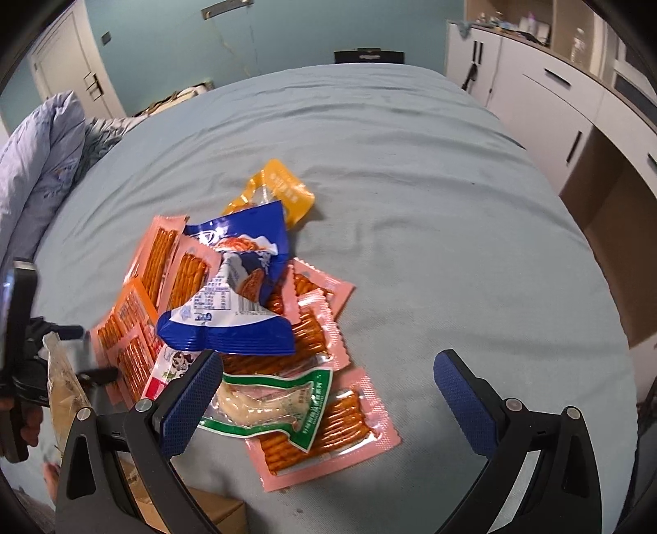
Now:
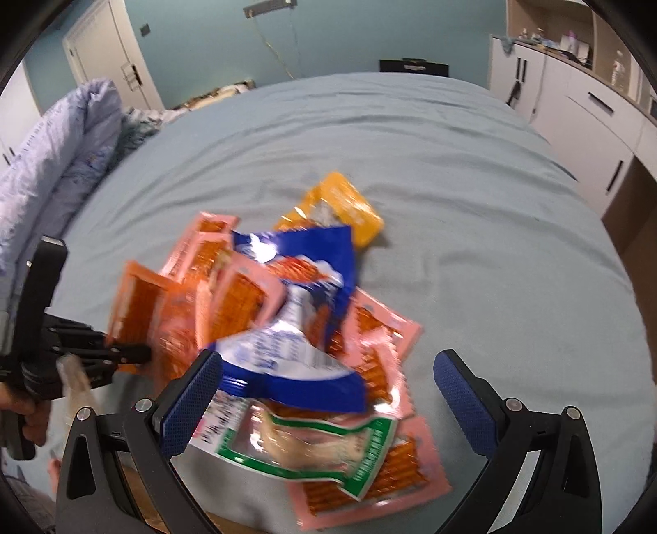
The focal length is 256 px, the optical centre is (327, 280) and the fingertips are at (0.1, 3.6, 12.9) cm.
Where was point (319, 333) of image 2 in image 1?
[253, 292]
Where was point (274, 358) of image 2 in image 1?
[209, 310]
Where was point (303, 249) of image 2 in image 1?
[243, 228]
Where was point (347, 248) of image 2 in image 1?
[280, 221]
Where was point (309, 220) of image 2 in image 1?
[250, 204]
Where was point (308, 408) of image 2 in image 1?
[243, 353]
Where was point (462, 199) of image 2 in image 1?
[397, 172]
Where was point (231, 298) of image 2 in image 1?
[183, 275]
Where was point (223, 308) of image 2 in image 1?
[177, 284]
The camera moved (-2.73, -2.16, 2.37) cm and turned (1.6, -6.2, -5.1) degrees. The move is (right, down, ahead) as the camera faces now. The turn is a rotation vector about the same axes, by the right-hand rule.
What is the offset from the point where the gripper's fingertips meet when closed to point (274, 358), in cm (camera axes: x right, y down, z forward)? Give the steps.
Match in image 1: (209, 310)
Lens distortion: small
Without the rotation = (209, 310) rotated by (-1.6, 6.2, 5.1) degrees = (238, 307)
Parallax in y = 307 - 358 = -51 px
Pixels from centre = 307 - 280 = 27 px
Depth = (focal length * move down - pixels from centre * move ahead) / parallax = (256 * (-2.16) - 27 * 2.37) / (-51) = (-552.96 - 63.99) / (-51) = -616.95 / (-51) = 12.1 cm
Right of the camera ~ -2.6 cm
Down from the camera ~ 3.9 cm
Offset = (right, down, depth) - fingertips = (-2.6, 3.9, 12.1) - (0.1, 3.6, 12.9) = (-2.7, 0.3, -0.8) cm
Between the fingers? maybe
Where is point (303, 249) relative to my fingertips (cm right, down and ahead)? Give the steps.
Match in image 1: (243, 228)
Lens distortion: too large to triangulate
Depth by eye ~ 20.8 cm
Right of the camera = (x - centre x) * depth / focal length = (303 - 327) * 20.8 / 256 = -2.0 cm
Down from the camera = (y - centre y) * depth / focal length = (249 - 280) * 20.8 / 256 = -2.5 cm
Offset = (right, down, depth) - fingertips = (-2.0, -2.5, 20.8) - (0.1, 3.6, 12.9) = (-2.1, -6.1, 7.9) cm
Between the fingers? no
